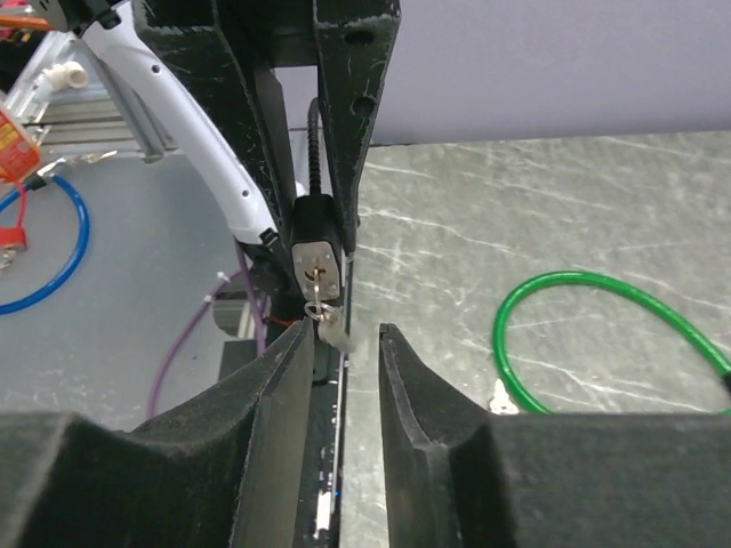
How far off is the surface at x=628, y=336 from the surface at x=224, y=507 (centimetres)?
52.8cm
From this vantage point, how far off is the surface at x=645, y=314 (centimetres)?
I'd say 51.8cm.
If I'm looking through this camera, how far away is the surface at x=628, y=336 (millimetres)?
506mm, roughly.
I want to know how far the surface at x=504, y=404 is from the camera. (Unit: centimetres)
It's about 47.5cm away.
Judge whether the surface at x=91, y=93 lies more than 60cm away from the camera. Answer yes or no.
yes
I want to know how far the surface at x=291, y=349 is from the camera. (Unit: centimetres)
It's about 12.0cm away.
